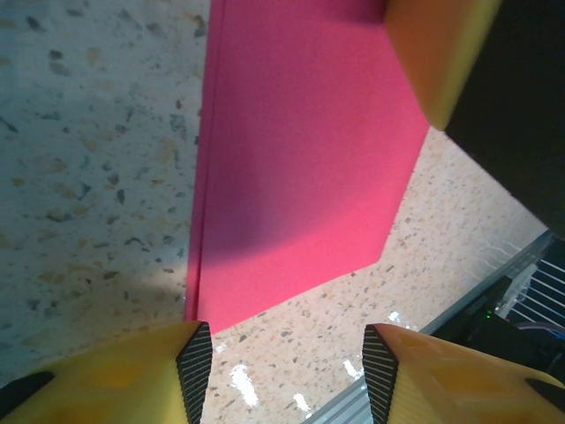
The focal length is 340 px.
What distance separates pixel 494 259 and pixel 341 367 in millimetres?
234

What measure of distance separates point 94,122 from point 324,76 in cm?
5.4

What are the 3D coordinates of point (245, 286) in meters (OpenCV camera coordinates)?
(-0.011, 0.023, 0.106)

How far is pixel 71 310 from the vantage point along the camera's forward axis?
72 mm

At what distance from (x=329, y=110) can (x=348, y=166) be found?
23 mm

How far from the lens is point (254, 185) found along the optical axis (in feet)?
0.29

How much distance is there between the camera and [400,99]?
0.11 m

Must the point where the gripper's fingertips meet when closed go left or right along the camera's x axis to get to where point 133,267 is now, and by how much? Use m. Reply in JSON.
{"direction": "left", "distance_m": 0.035}

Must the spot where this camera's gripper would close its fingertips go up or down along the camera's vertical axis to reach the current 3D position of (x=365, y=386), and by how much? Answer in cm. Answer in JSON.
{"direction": "down", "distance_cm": 9.1}

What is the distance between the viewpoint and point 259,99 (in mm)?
77

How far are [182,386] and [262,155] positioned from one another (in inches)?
2.15

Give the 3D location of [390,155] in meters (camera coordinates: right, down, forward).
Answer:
(0.039, -0.020, 0.123)

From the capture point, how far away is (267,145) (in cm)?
8.5

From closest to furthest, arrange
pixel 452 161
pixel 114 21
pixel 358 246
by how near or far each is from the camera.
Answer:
1. pixel 114 21
2. pixel 358 246
3. pixel 452 161

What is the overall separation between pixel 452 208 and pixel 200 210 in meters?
0.16

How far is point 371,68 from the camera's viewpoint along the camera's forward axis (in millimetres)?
95

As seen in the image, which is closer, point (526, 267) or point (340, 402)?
point (340, 402)

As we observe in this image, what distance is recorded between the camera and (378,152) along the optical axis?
0.12 meters

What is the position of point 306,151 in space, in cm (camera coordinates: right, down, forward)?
(0.7, -1.6, 9.5)

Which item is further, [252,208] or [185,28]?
[252,208]

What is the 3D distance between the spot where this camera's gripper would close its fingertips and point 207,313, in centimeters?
2.4

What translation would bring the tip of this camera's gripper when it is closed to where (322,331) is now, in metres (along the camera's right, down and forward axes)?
(0.017, 0.021, 0.064)

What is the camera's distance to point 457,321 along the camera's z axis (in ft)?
1.11

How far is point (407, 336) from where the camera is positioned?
0.08 meters

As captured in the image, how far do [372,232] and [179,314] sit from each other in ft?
0.28

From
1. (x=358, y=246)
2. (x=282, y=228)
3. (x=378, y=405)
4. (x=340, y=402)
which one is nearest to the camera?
(x=378, y=405)

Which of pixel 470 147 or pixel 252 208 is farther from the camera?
pixel 252 208
